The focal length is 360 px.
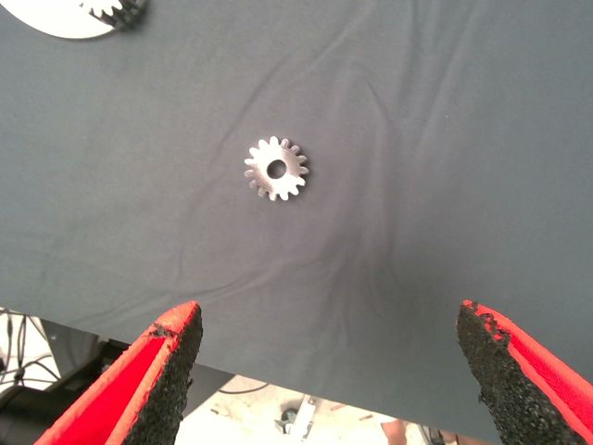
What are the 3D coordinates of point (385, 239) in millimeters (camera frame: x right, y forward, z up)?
(77, 329, -21)

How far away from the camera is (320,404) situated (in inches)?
56.08

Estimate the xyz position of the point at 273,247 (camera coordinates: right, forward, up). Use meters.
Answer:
(-0.026, 0.328, -0.028)

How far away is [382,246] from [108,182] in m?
0.251

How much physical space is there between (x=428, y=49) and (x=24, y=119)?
1.137 ft

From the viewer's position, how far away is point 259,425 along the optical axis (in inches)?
58.27

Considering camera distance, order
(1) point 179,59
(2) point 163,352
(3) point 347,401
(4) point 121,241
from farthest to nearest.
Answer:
1. (3) point 347,401
2. (4) point 121,241
3. (1) point 179,59
4. (2) point 163,352

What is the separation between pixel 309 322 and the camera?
13.56 inches

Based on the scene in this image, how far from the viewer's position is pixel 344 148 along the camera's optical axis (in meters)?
0.312

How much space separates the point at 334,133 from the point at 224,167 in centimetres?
10.0

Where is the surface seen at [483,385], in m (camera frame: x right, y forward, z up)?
(0.042, 0.082, -0.039)

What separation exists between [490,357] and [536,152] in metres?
0.312

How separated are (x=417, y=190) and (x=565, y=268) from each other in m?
0.171

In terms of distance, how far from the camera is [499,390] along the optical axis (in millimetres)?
75

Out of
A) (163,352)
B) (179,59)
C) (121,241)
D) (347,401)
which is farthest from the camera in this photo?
(347,401)

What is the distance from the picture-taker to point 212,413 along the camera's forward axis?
1.470 m

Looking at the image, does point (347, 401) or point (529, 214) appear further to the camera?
point (347, 401)

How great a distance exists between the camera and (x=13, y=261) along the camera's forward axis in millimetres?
322

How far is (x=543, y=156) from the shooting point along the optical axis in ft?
1.057

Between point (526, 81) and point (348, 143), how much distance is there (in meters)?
0.166

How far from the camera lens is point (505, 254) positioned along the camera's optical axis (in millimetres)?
339

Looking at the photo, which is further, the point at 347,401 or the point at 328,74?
the point at 347,401

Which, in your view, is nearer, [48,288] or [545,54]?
[545,54]
